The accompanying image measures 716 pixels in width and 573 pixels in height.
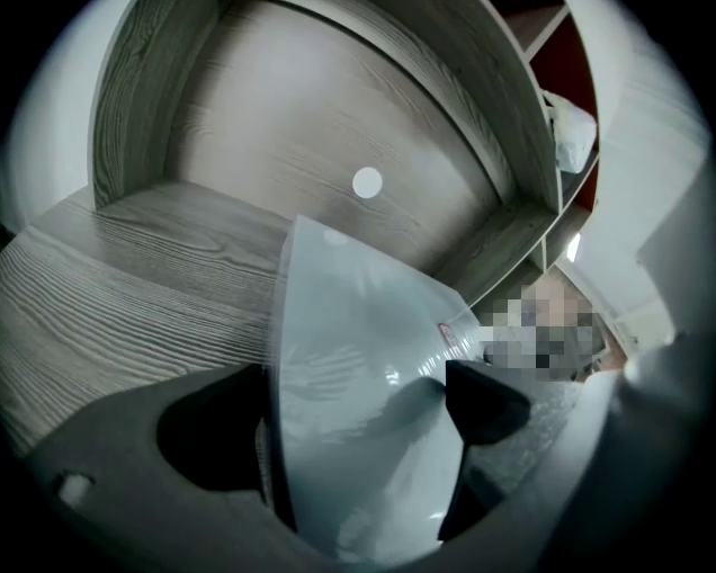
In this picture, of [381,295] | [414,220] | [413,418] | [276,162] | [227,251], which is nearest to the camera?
[413,418]

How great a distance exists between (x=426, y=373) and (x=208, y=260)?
0.653 feet

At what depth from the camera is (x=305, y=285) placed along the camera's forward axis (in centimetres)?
9.2

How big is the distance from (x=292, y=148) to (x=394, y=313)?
0.801ft

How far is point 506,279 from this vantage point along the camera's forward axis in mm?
469

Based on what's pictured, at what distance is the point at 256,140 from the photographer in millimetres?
160

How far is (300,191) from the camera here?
22.9 centimetres

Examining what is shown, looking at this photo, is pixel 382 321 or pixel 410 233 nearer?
pixel 382 321

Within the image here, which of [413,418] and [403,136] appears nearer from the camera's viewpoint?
[413,418]

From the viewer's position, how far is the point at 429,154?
223 millimetres

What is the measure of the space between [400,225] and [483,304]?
1.490 ft

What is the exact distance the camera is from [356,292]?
10.3 cm

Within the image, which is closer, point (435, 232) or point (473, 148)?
point (473, 148)

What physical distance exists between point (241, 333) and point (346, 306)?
0.291 feet

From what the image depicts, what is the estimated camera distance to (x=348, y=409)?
0.204 feet

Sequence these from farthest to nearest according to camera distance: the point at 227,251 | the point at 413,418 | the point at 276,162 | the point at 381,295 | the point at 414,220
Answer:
the point at 414,220
the point at 276,162
the point at 227,251
the point at 381,295
the point at 413,418

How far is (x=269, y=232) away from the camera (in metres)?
0.207

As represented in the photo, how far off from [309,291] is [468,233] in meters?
0.430

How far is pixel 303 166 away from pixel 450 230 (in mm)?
325

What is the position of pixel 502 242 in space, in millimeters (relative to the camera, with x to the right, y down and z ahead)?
(322, -97, 305)

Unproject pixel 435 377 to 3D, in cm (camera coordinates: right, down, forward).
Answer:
(4.9, 5.8, 9.6)

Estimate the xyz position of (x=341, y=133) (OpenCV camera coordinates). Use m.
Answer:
(-0.022, -0.207, 0.183)

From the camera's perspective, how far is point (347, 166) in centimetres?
21.8
